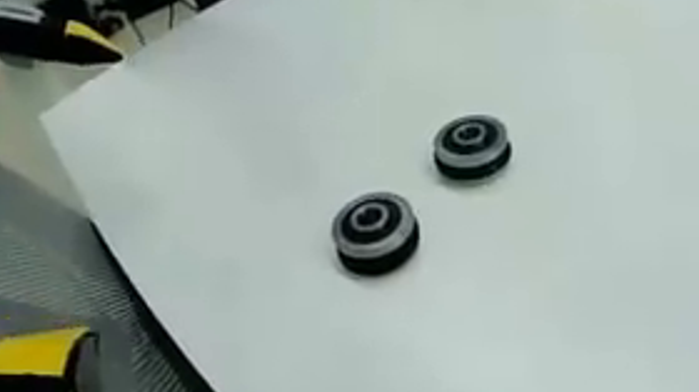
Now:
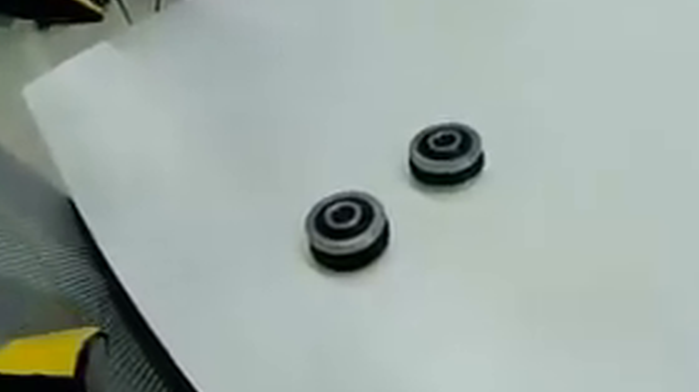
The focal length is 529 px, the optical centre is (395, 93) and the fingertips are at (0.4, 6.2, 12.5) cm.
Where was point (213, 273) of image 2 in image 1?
[240, 287]
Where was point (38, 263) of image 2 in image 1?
[68, 293]
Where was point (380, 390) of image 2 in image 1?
out of view
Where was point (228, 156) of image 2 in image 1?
[249, 166]
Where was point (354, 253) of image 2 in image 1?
[383, 256]
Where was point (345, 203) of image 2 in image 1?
[371, 205]
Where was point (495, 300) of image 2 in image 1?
[530, 294]
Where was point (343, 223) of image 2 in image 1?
[369, 225]
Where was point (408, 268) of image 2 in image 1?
[437, 267]
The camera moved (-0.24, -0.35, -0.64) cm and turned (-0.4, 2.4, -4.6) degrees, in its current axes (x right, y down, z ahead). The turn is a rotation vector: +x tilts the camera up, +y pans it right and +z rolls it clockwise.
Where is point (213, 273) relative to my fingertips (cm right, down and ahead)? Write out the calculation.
In image 1: (240, 287)
Lens distortion: too large to triangulate
Depth ≈ 26.7 cm
Right of the camera ≈ -10.0 cm
Down from the camera ≈ 9.9 cm
From the fingertips = (right, down, depth) - fingertips = (-10.0, 9.9, 26.7) - (0.4, 6.2, 12.5) = (-10.4, 3.7, 14.2) cm
Between the fingers? no
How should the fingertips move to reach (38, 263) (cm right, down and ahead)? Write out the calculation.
In image 1: (68, 293)
Lens distortion: too large to triangulate
Depth ≈ 25.3 cm
Right of the camera ≈ -21.5 cm
Down from the camera ≈ 10.2 cm
From the fingertips = (right, down, depth) - fingertips = (-21.5, 10.2, 25.3) - (0.4, 6.2, 12.5) = (-21.9, 4.0, 12.8) cm
Between the fingers? no
